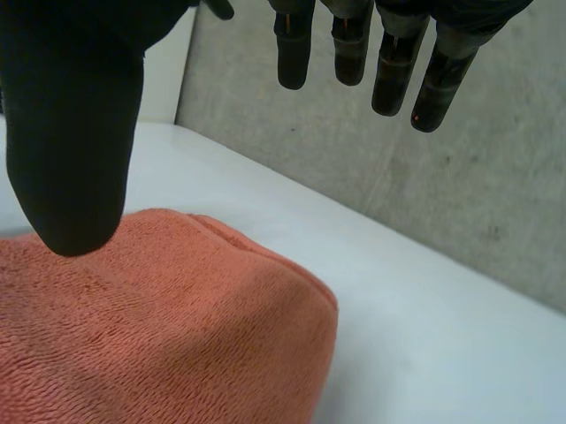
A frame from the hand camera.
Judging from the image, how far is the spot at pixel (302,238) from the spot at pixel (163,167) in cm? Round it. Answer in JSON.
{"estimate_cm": 27}
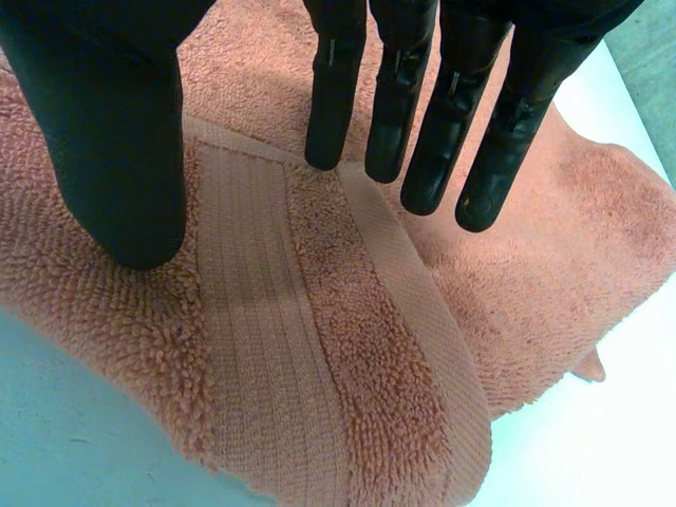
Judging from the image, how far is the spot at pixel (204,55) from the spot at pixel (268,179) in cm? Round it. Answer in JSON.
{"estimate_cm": 7}
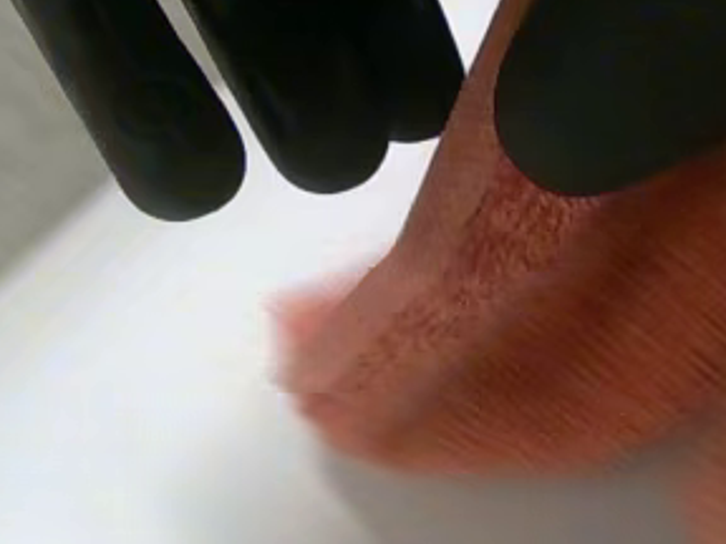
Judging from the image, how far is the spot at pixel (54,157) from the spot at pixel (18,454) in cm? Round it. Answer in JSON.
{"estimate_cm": 28}
